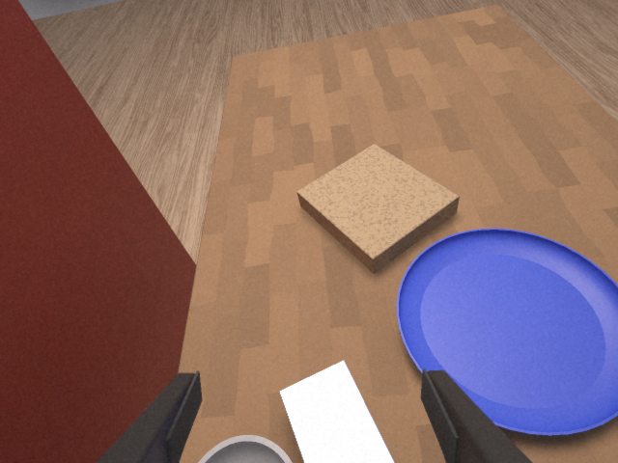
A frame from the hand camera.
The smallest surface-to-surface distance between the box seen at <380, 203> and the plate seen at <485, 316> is 0.020 metres.
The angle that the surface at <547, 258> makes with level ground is 22°.
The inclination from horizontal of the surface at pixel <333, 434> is 0°.
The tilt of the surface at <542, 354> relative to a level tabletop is 0°.
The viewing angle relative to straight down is 42°.
